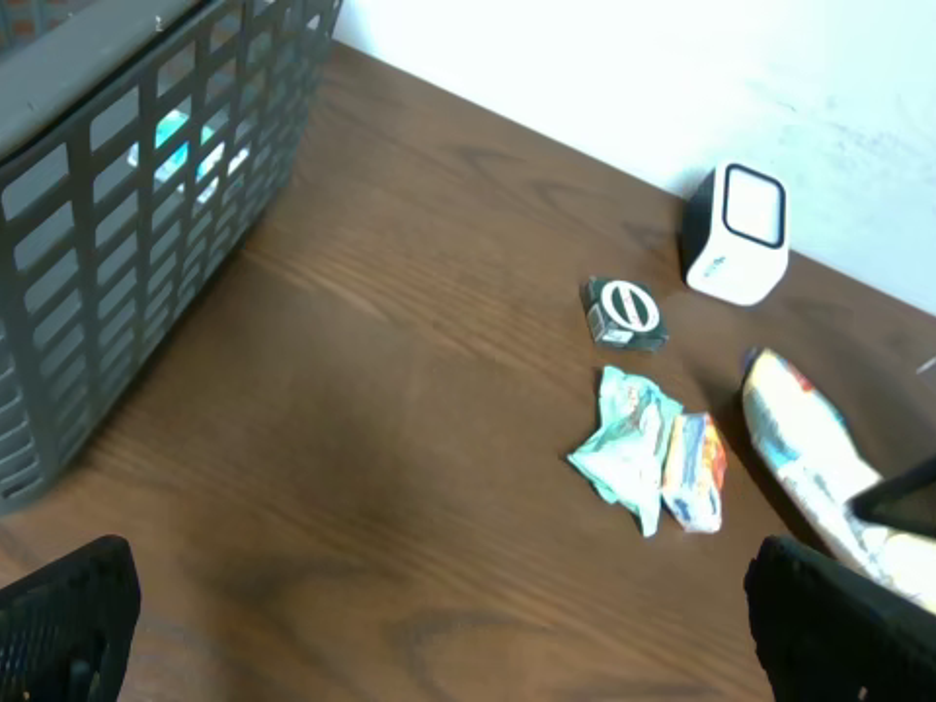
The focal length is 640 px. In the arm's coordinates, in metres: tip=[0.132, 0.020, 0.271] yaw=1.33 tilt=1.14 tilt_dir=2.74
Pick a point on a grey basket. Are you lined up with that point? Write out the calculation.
Grey basket: pixel (28, 227)
Going straight down, the gripper lands: below the picture
Offset right in the picture ≈ -0.102 m
Offset up in the picture ≈ 0.106 m
Picture right, in the arm's axes = (cos(yaw), sin(yaw)) = (cos(1.33), sin(1.33)) = (0.238, 0.971)
Picture up, in the arm's axes = (-sin(yaw), cos(yaw)) = (-0.971, 0.238)
Move = offset right · picture right + offset up · picture up = -0.102 · (0.238, 0.971) + 0.106 · (-0.971, 0.238) = (-0.127, -0.074) m
Target = tip + move = (0.132, 0.020) + (-0.127, -0.074) = (0.005, -0.054) m
Length of the move = √((-0.127)² + (-0.074)²) = 0.147 m
Lined up (within 0.02 m)? 0.147 ≥ 0.02, so no
